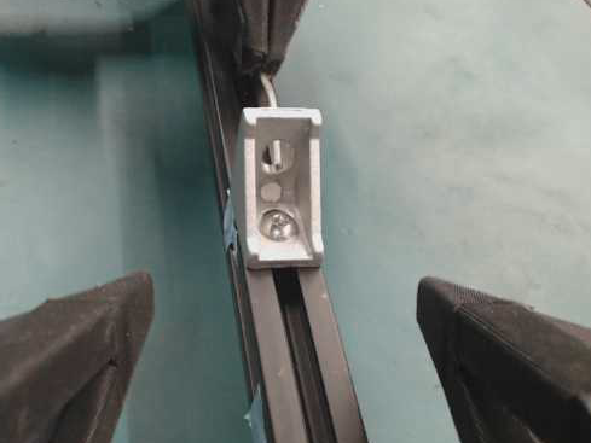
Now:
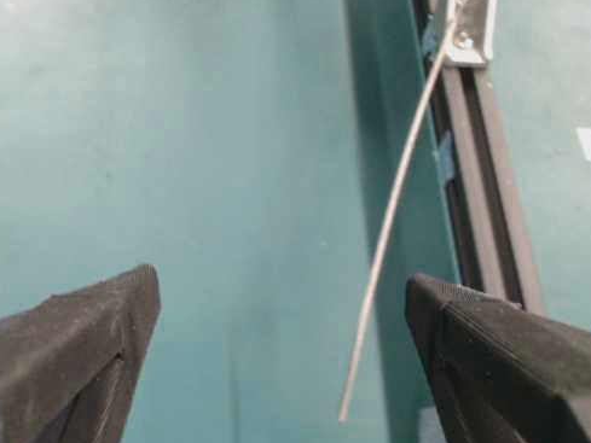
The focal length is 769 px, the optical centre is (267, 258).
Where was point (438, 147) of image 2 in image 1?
[250, 406]
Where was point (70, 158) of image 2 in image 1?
out of view
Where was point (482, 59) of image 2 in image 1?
[310, 254]
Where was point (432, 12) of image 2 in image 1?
[229, 186]
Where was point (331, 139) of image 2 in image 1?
hidden
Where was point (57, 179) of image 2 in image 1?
out of view
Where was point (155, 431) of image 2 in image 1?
out of view
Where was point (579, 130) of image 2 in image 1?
hidden
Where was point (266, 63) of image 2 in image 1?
out of view
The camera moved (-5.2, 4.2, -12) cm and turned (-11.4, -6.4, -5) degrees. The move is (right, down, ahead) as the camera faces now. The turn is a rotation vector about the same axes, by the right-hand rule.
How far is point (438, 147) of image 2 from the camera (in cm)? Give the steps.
In image 1: (250, 406)
Lens distortion: small
Corrected for the turn = (250, 406) rotated by (11.4, 6.4, 5) degrees = (330, 253)
Parallax in x = 330 - 438 = -108 px
Pixels from centre = 330 - 267 = 63 px
Depth = (focal length × move right - pixels from centre × move ahead) / parallax = (769 × (-5.2) - 63 × (-12)) / (-108) = (-3998.8 - (-756)) / (-108) = -3242.8 / (-108) = 30.0 cm
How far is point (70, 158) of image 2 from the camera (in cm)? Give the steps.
In image 1: out of view, so can't triangulate
Estimated depth ≈ 30.5 cm
